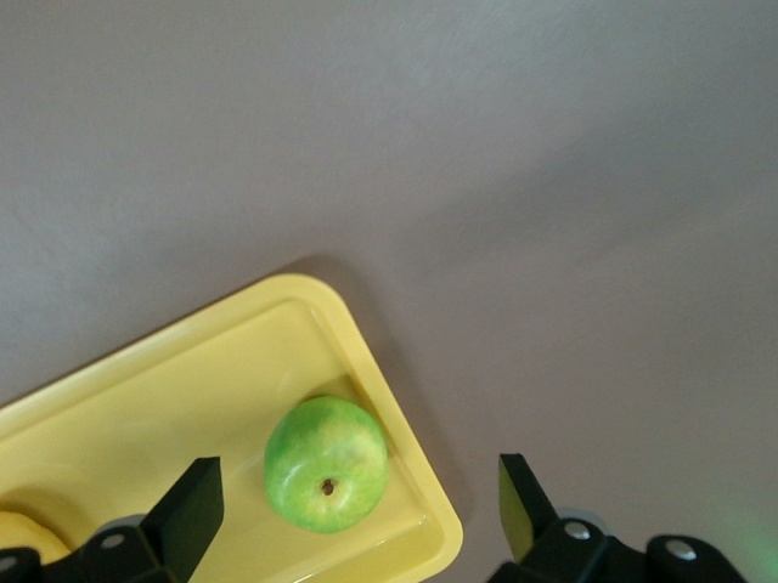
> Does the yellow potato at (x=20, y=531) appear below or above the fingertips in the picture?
In the picture, the yellow potato at (x=20, y=531) is below the fingertips.
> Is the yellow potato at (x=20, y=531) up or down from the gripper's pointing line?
In the gripper's frame, the vertical direction toward the yellow potato at (x=20, y=531) is down.
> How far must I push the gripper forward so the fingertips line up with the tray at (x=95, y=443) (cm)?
Projected onto the approach axis, the distance from the fingertips to the tray at (x=95, y=443) comes to 15 cm.
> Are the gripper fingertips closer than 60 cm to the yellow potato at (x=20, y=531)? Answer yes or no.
yes
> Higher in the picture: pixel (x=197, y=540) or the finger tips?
The finger tips are higher in the picture.
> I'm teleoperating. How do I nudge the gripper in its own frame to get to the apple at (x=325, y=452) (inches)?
In the end effector's own frame, reaching the apple at (x=325, y=452) takes a move of 1 in left, 2 in down and 4 in forward.
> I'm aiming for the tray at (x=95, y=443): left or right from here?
Measured against the claw, the tray at (x=95, y=443) lies left.
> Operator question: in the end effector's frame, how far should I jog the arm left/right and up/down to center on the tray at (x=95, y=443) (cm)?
The in-plane displacement from the gripper axis to the tray at (x=95, y=443) amounts to 19 cm left and 6 cm down.
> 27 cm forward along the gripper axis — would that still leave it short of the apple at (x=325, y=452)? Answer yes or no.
no
